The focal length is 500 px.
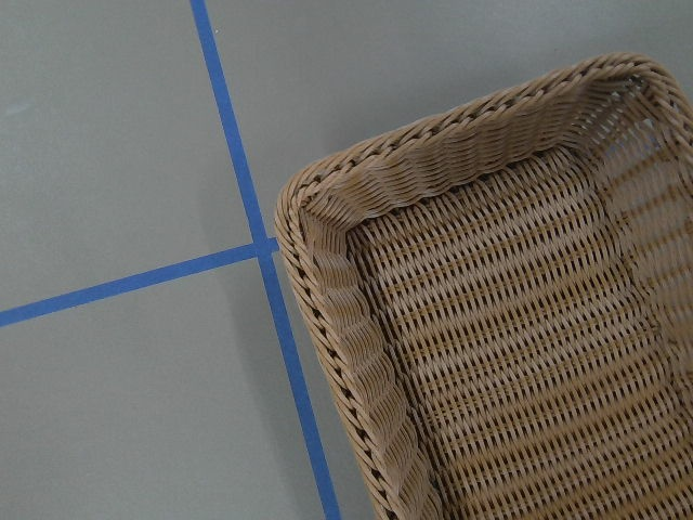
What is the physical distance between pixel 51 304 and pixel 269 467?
186mm

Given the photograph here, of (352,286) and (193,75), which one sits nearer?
(352,286)

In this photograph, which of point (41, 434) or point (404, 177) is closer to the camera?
point (404, 177)

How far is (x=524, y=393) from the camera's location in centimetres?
32.4

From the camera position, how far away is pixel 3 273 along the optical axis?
34.7 cm

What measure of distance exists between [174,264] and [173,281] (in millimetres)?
11

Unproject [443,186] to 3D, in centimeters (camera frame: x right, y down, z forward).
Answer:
(6.4, -4.9, 33.0)

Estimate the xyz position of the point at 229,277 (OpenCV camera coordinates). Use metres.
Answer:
(-0.081, 0.011, 0.345)

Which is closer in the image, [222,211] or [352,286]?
[352,286]

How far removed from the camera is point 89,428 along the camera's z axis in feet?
1.109

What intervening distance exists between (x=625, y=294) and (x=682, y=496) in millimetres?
132

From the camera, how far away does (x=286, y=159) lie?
35.2 centimetres

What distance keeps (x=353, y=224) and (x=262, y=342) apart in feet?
0.331

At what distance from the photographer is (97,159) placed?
354 mm

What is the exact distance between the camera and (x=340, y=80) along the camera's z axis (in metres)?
0.357

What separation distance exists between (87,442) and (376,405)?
200mm

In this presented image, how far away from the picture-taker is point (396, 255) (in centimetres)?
33.2

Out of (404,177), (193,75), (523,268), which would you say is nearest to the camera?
(404,177)

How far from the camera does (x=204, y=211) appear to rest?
1.147ft

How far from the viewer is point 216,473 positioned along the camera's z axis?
33.4 centimetres

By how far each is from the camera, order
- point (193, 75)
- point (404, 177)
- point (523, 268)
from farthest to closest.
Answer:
point (193, 75), point (523, 268), point (404, 177)

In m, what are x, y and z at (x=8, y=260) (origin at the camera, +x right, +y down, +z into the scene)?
(-0.235, -0.001, 0.348)

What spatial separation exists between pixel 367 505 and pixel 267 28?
13.25 inches
